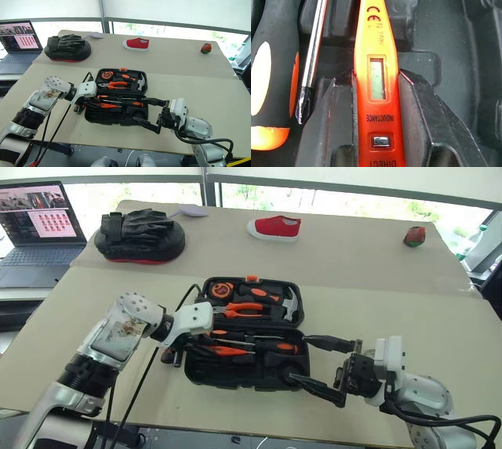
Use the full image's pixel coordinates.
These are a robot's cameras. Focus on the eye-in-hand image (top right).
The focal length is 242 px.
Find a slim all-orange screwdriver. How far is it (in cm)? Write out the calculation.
Location: (374, 89)
Edges: (354, 73), (398, 71)
Span in the image = √((398 - 354)² + (73 - 71)²) = 44 px
True span ≈ 1.6 cm
Distance = focal length · true span / span in the image = 242 · 1.6 / 44 = 8.8 cm
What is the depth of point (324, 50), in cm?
12.5
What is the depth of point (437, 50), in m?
0.128
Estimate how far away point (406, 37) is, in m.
0.118
